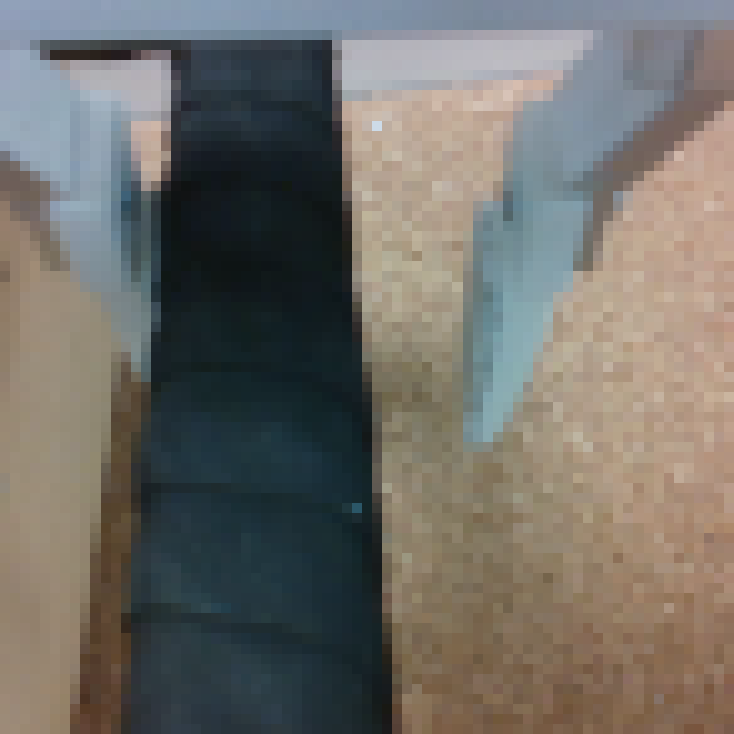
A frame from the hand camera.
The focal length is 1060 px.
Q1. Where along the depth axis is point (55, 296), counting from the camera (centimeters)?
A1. 26.9 centimeters

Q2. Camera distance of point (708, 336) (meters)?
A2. 0.333 meters

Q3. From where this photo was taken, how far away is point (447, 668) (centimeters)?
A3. 26.6 centimeters

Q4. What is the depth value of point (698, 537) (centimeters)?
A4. 28.6 centimeters

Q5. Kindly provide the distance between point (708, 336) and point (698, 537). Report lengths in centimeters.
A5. 7.5 centimeters

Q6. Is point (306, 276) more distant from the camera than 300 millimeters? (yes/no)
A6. no

